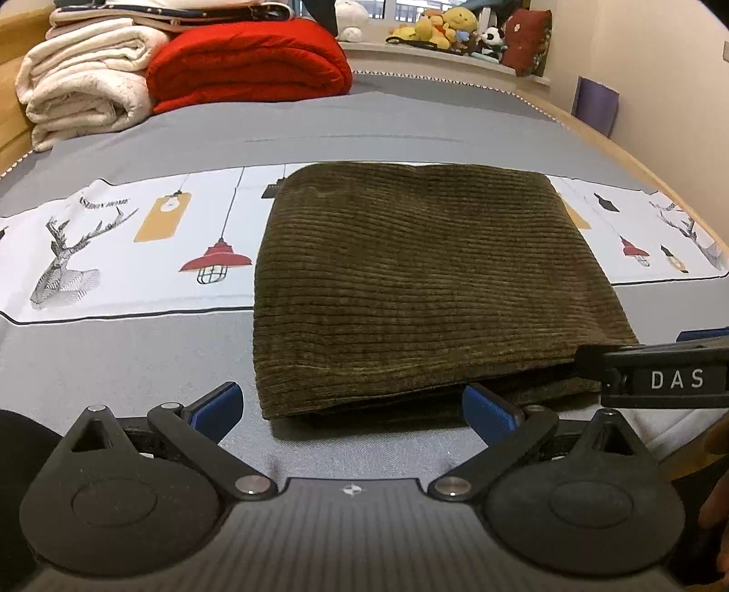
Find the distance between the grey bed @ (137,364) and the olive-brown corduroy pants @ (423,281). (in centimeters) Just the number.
25.4
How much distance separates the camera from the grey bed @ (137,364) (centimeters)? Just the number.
24.9
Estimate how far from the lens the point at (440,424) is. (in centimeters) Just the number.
23.3
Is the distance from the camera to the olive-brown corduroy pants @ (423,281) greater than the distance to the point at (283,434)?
Yes
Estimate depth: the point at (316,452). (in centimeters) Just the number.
21.3
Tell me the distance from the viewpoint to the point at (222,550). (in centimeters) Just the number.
4.1
